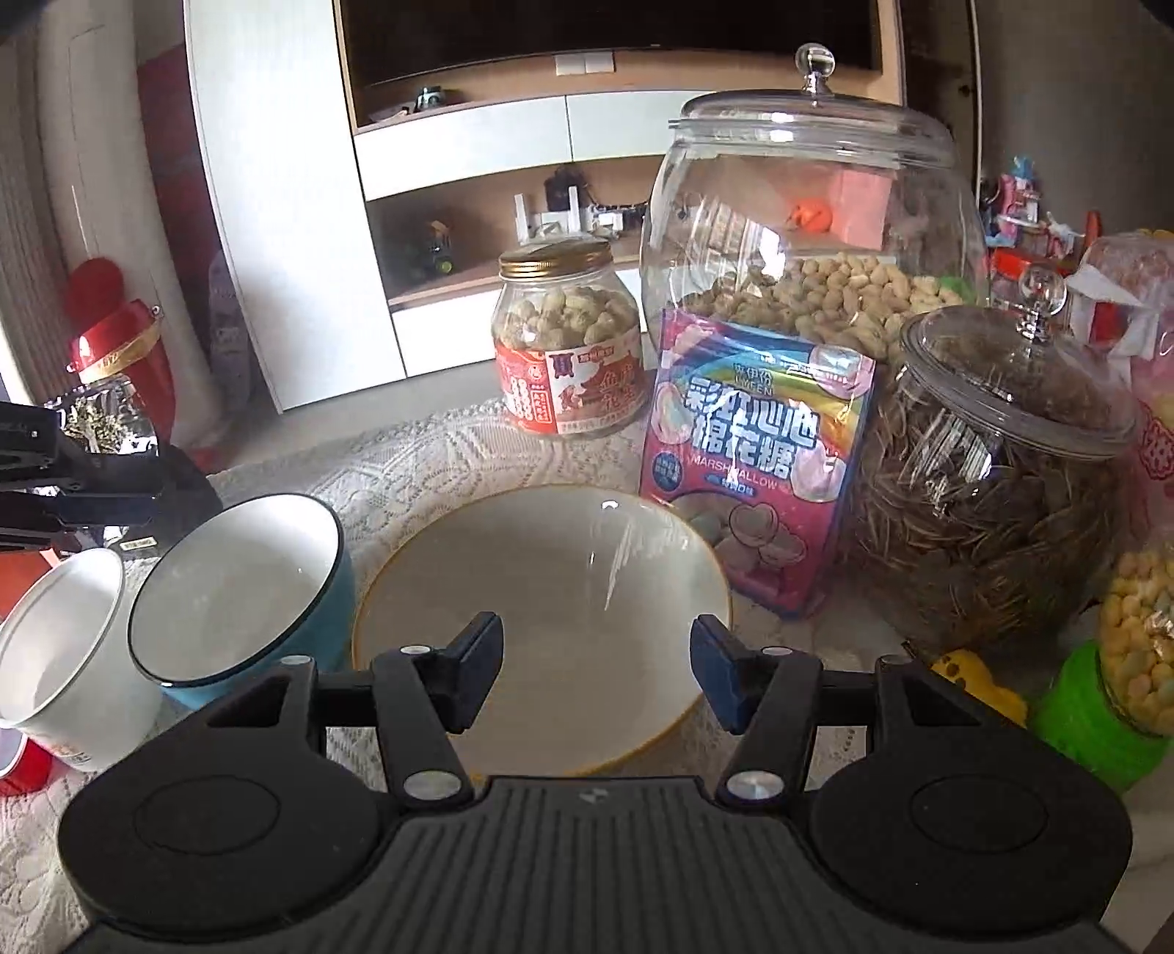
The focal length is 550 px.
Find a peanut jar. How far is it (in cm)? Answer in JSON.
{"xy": [569, 338], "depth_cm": 38.8}
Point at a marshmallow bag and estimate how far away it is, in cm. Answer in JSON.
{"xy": [756, 456], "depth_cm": 27.5}
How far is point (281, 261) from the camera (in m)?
1.27
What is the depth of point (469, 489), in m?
0.40
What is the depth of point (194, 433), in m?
1.34
